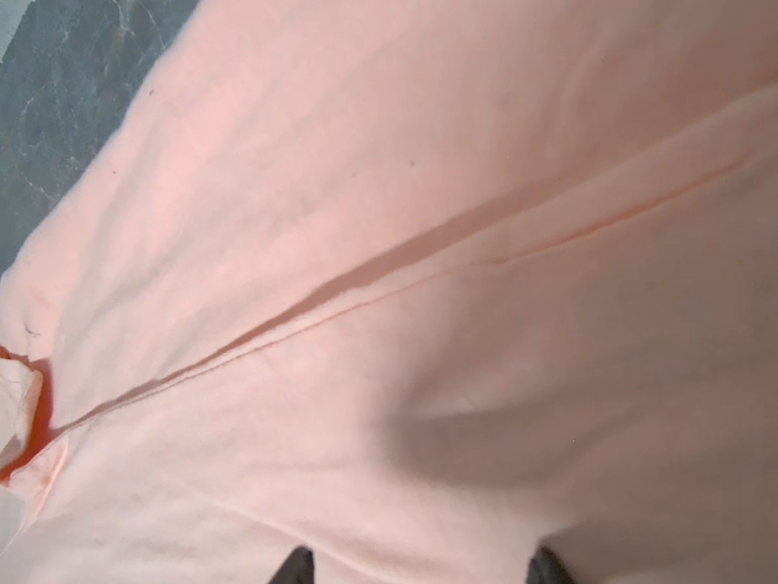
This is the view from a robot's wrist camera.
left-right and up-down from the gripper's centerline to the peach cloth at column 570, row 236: 3.0 cm to the right / 6.2 cm up.
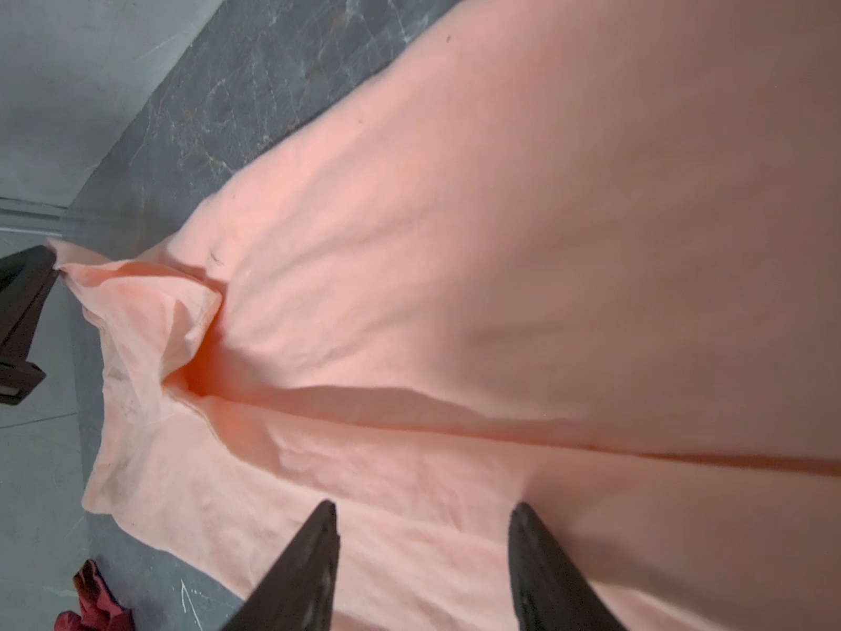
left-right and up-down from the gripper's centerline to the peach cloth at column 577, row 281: 4.4 cm to the right / 5.1 cm up.
